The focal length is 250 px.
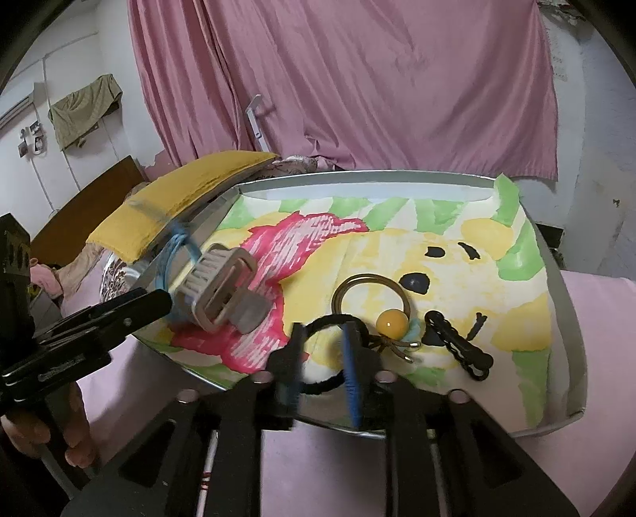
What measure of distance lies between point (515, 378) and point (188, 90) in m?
1.855

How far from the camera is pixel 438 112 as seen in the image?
0.820 meters

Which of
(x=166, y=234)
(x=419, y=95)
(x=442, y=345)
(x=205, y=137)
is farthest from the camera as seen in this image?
(x=205, y=137)

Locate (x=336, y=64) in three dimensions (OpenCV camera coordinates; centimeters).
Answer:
(7.5, -92.8, 82.6)

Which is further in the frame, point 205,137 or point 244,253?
point 205,137

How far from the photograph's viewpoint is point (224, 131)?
125.5 cm

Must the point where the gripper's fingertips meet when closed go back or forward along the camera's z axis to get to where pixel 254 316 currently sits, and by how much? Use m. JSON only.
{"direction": "forward", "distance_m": 0.042}

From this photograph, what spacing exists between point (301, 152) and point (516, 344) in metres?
1.320

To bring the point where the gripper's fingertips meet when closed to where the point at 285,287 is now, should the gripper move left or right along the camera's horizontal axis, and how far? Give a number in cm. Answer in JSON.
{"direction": "left", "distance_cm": 2.8}

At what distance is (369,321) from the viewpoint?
152mm

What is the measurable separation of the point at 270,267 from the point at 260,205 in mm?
137

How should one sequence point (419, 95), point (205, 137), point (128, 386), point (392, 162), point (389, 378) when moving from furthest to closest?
point (205, 137) > point (392, 162) > point (419, 95) > point (128, 386) > point (389, 378)

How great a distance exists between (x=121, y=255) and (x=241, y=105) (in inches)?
43.52

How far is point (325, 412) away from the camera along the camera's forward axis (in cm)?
10.3

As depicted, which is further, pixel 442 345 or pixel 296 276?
pixel 296 276

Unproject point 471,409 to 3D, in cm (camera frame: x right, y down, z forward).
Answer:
(4.5, 4.2, 5.3)

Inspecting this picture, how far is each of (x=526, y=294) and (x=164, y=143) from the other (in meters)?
2.151

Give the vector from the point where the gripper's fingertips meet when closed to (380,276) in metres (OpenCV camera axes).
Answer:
(0.044, -0.030, 0.047)

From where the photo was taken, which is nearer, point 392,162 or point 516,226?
point 516,226

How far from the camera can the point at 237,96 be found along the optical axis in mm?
1039

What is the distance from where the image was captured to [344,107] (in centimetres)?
98.5

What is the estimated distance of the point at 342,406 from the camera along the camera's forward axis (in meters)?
0.106

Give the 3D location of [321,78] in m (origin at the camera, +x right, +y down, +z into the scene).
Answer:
(0.009, -0.895, 0.902)

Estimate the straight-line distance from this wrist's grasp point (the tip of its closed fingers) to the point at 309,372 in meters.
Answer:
0.025

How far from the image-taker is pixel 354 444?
0.101 m

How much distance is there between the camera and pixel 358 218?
0.807ft

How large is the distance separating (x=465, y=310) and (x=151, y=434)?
0.173m
